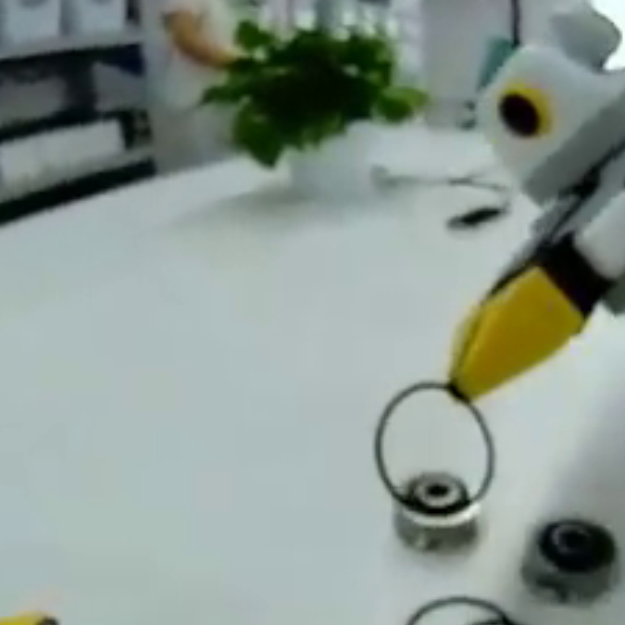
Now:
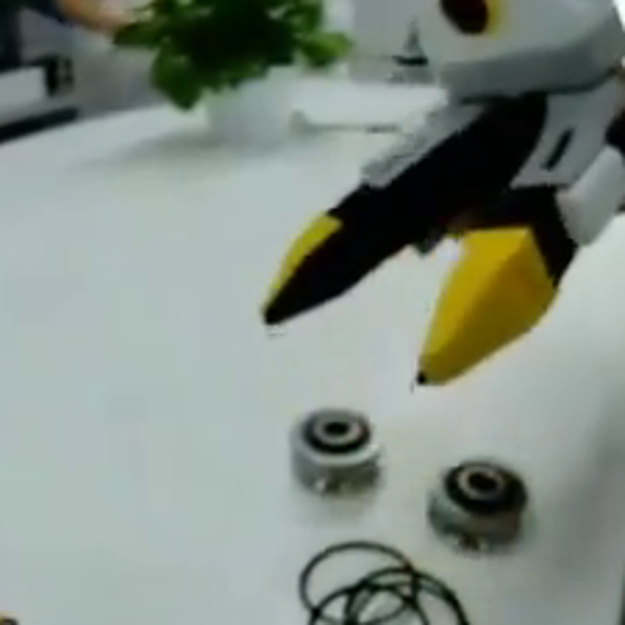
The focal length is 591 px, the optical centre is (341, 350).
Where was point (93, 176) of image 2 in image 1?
[180, 233]
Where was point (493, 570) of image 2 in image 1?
[582, 620]
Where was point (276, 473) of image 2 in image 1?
[375, 531]
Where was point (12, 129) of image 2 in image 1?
[92, 182]
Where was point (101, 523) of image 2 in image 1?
[212, 579]
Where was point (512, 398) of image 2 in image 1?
[599, 454]
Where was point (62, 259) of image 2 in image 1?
[157, 319]
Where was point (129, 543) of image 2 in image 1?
[240, 598]
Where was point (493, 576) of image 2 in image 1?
out of view
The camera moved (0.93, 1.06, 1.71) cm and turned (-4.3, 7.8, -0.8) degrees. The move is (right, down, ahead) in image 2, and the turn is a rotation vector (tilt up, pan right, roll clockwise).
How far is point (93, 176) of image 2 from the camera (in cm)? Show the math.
Match in image 1: (180, 233)
Lens distortion: too large to triangulate
Depth by eye ≈ 75.8 cm
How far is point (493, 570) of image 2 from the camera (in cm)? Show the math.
Match in image 1: (582, 620)
Lens distortion: too large to triangulate
Depth by eye ≈ 22.0 cm
